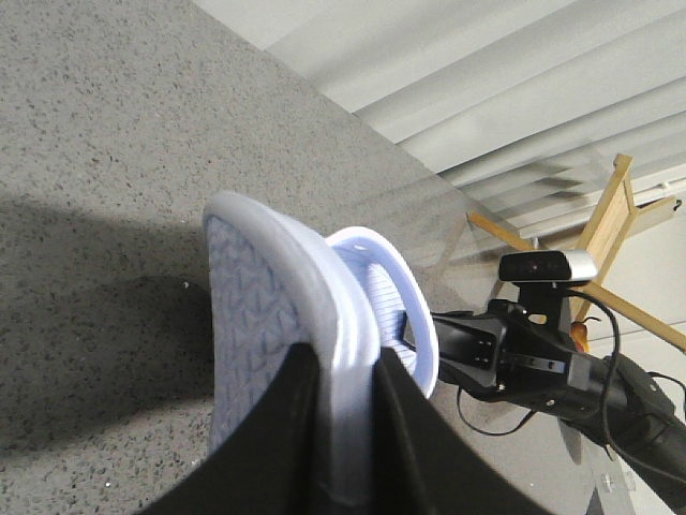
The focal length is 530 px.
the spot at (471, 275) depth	878 mm.
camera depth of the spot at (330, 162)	530 mm.
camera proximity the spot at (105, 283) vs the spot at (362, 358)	The spot at (362, 358).
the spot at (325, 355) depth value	101 mm.
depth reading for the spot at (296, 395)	90 mm.
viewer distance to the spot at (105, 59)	305 mm.
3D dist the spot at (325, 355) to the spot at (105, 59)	273 mm.
